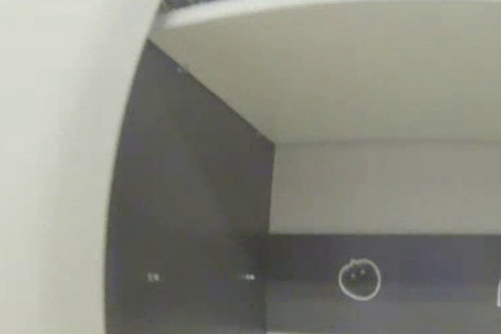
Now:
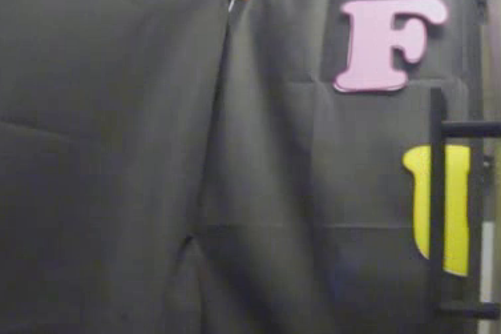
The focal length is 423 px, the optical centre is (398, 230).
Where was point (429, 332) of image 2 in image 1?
out of view
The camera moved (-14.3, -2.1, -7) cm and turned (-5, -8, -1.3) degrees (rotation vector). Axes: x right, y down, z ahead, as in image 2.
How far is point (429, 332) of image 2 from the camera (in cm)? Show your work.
In image 1: out of view, so can't triangulate
Depth by eye ≈ 100.3 cm
